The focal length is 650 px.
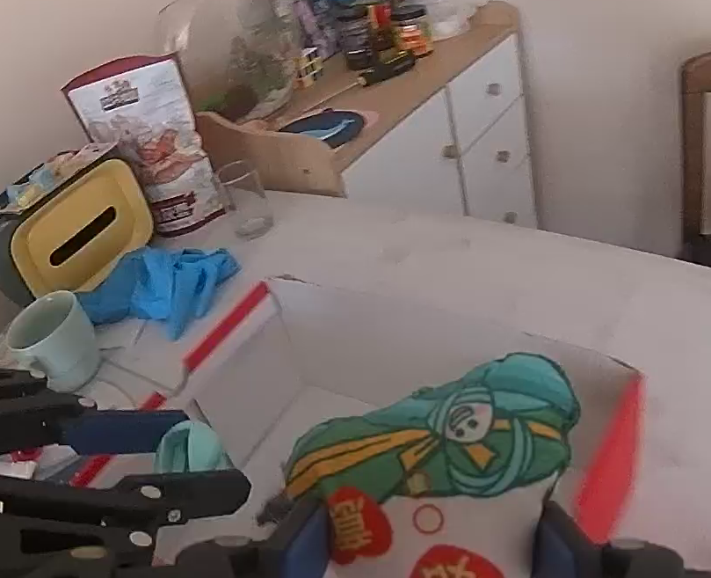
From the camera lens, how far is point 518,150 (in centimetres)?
124.9

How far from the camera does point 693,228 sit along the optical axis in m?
1.08

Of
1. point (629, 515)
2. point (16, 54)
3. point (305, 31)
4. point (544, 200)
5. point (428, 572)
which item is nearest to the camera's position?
point (428, 572)

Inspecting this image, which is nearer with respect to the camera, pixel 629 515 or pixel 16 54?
pixel 629 515

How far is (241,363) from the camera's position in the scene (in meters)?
0.47

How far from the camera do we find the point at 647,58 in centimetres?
105.5

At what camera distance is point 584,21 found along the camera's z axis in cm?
108.4

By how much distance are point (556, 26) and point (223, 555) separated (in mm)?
1225

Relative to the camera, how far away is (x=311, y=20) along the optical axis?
1079 mm

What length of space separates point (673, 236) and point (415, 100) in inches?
26.16

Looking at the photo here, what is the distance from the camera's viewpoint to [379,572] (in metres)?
0.13

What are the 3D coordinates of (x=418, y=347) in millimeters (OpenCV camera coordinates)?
(42, 39, 430)

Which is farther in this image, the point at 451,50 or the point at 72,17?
the point at 451,50

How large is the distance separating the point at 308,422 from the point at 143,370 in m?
0.20

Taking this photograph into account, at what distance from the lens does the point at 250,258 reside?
72.3 cm

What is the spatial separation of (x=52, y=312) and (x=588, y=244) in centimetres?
53.9

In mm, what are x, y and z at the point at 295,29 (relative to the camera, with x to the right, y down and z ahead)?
(-105, -426, 1016)

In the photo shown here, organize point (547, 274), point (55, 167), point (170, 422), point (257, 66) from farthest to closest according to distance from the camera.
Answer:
point (257, 66) > point (55, 167) > point (547, 274) > point (170, 422)

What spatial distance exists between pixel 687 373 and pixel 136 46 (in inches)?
34.34

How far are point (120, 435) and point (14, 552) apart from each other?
10.9 cm

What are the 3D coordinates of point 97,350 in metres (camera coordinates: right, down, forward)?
(-0.265, 0.057, 0.632)

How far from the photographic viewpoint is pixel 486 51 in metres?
1.06

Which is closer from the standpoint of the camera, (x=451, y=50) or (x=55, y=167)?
(x=55, y=167)
